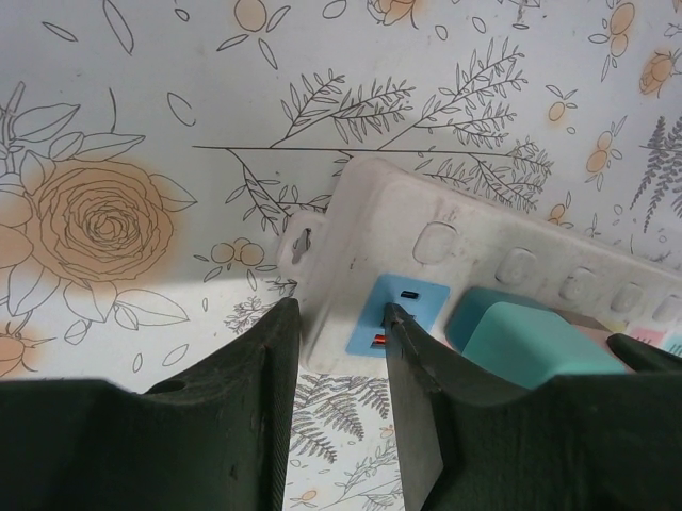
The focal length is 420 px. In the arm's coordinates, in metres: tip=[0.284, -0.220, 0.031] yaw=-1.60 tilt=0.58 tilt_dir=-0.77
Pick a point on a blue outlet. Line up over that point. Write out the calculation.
Blue outlet: at (395, 290)
Where the gripper would land: (340, 308)
Gap right in the image ≈ 0.018 m
Gap up in the image ≈ 0.008 m
Image right, in the arm's axes = (cos(yaw), sin(yaw)) = (cos(-1.60), sin(-1.60)) = (-0.029, -1.000)
Image up, in the arm's axes = (-sin(yaw), cos(yaw)) = (1.000, -0.029)
Move = gap right × image right + gap up × image up = 0.018 × (-0.029, -1.000) + 0.008 × (1.000, -0.029) = (0.007, -0.018) m
Goal = tip + move = (0.284, -0.220) + (0.007, -0.018) = (0.291, -0.238) m
Distance to move = √(0.007² + (-0.018)²) = 0.019 m
Already lined up (within 0.02 m)? 0.019 < 0.02, so yes
